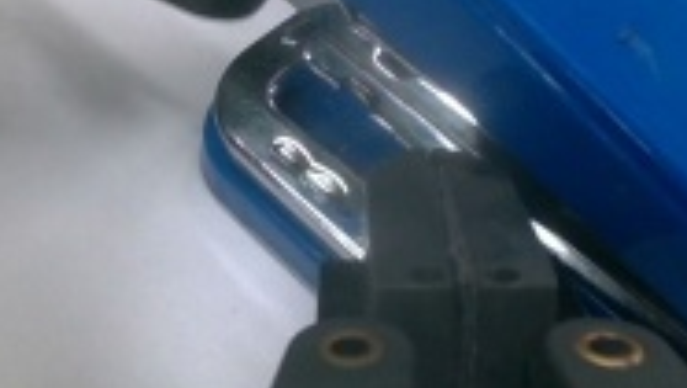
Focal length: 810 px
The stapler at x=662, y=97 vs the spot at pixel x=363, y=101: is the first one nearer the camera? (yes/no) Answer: Yes.
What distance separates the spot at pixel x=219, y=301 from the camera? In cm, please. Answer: About 12.4 centimeters from the camera.
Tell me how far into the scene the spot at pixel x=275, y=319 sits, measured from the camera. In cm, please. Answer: It's 12.1 centimeters away.
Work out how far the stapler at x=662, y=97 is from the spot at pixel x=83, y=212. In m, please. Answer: It's about 0.095 meters.
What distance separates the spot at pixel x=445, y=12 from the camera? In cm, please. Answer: Roughly 8.5 centimeters.
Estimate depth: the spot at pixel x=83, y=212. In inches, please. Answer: Depth: 5.3 inches.
